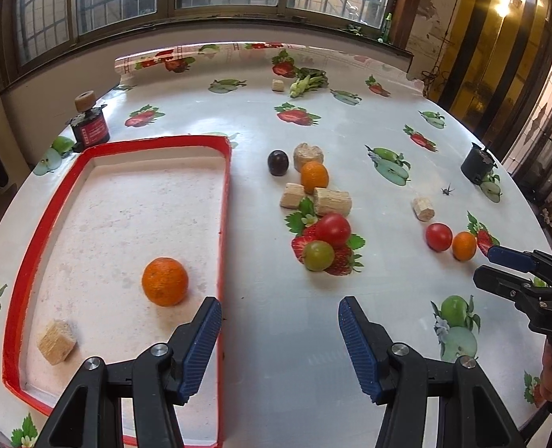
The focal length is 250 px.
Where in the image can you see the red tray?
(225, 231)

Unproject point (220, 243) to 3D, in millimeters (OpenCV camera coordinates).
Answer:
(-43, 15, 186)

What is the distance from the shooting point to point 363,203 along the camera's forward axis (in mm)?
273

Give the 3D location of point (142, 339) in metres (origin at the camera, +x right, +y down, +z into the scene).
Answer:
(-0.102, 0.086, 0.151)

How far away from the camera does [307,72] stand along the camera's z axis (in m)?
0.511

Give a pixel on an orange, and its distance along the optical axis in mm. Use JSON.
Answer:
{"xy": [164, 281], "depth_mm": 155}

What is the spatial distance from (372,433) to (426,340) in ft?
0.320

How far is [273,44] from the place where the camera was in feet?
1.506

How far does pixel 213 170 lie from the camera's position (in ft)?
0.904

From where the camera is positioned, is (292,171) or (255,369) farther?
(292,171)

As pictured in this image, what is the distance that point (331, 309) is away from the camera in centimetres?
18.9

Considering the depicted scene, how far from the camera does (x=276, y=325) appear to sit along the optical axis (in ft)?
0.577

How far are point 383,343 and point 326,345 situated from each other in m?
0.106

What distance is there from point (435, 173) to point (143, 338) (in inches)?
18.11

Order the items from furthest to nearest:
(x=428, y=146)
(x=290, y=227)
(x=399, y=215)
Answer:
(x=428, y=146)
(x=399, y=215)
(x=290, y=227)

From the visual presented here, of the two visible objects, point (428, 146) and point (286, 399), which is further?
point (428, 146)

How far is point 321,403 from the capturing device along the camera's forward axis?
5.48 inches

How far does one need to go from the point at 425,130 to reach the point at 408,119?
5.1cm

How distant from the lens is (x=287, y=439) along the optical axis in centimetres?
12.0
